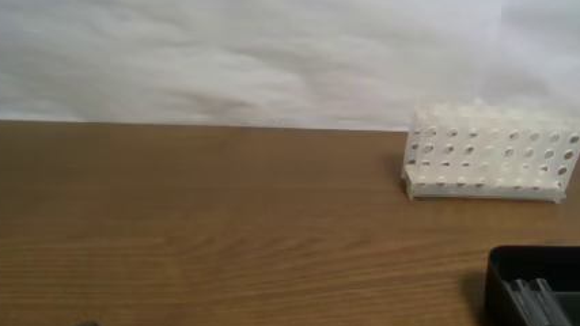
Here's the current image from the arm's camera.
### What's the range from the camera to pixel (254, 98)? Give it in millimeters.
625 mm

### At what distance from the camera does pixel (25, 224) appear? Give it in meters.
0.421 m

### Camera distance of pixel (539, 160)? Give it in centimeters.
46.0 cm

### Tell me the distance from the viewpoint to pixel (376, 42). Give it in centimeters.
58.7 cm

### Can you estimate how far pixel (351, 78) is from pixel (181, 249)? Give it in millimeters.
342 mm

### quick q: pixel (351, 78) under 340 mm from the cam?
nope

